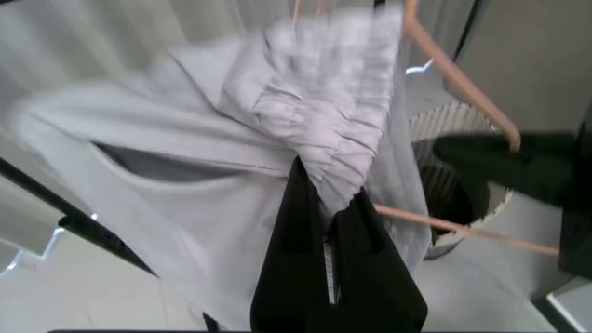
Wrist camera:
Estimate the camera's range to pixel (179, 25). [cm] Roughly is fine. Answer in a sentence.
The distance from the camera to pixel (179, 25) is 98 centimetres.
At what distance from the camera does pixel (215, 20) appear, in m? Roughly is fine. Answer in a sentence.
The camera sees pixel (215, 20) at a depth of 1.02 metres.
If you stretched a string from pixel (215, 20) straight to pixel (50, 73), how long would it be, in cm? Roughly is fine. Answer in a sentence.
The real-world distance between pixel (215, 20) and pixel (50, 73) is approximately 54 centimetres.
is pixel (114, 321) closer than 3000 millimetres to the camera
Yes
